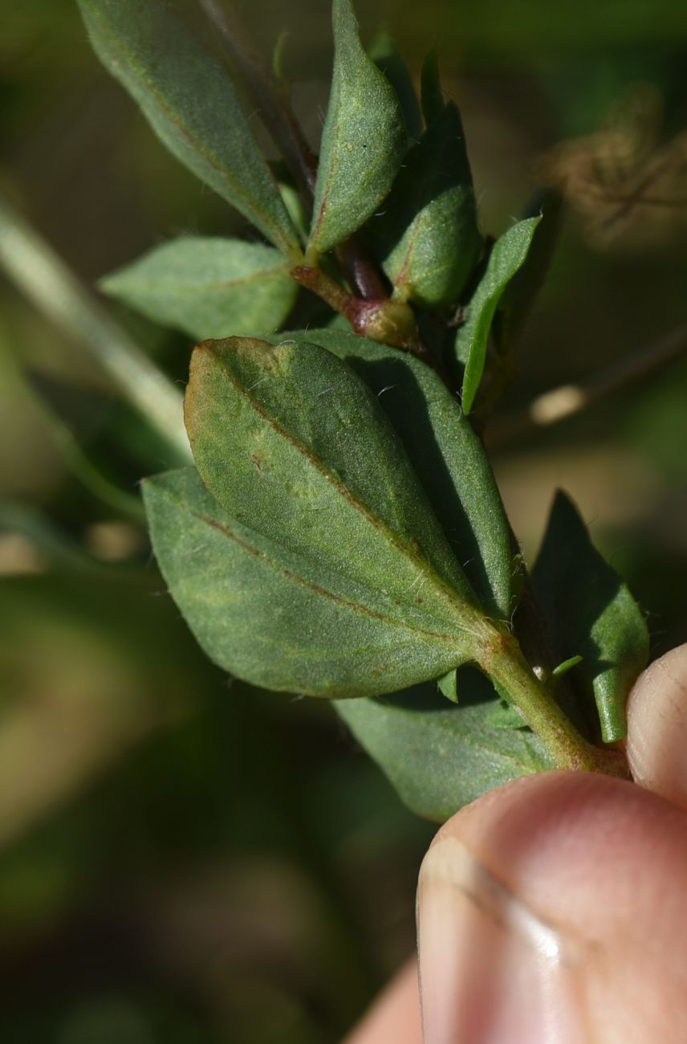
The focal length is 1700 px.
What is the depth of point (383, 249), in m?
0.09
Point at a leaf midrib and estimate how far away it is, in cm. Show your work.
Pixel: (363, 510)
Endpoints: (210, 348), (477, 635)
Size in pixels = sqrt((477 - 210)^2 + (635 - 348)^2) = 392 px
True size: about 2.0 cm
Distance = focal length * true size / size in pixels = 1700 * 2.0 / 392 = 8.7 cm
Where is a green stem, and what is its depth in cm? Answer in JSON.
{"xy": [546, 712], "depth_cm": 8.7}
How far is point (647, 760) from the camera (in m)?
0.09
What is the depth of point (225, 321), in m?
0.10
